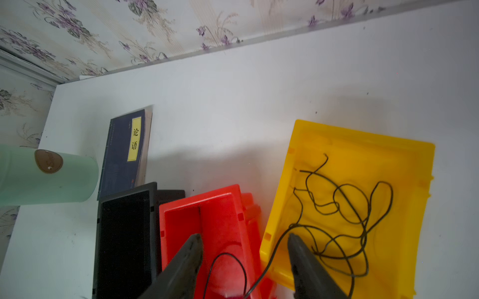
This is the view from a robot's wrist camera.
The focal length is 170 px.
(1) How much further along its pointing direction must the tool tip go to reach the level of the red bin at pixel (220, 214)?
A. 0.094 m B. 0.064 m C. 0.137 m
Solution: C. 0.137 m
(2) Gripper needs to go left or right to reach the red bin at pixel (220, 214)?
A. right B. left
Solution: B. left
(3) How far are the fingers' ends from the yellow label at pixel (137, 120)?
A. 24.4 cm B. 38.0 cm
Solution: B. 38.0 cm
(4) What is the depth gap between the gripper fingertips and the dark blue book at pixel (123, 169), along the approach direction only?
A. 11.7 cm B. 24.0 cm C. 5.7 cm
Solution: B. 24.0 cm
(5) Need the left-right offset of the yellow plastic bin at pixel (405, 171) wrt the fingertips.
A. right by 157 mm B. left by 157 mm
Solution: A. right by 157 mm
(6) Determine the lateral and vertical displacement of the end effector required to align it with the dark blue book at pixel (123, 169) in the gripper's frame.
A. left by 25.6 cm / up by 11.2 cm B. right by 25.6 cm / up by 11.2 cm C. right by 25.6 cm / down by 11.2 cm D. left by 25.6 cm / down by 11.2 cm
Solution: D. left by 25.6 cm / down by 11.2 cm
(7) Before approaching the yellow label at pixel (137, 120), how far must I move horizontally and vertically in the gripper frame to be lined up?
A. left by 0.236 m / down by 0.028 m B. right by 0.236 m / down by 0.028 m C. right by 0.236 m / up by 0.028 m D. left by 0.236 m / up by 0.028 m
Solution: A. left by 0.236 m / down by 0.028 m
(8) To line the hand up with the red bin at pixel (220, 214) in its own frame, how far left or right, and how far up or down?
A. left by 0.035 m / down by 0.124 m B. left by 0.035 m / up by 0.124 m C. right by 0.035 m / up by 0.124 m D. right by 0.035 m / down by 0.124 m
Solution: A. left by 0.035 m / down by 0.124 m
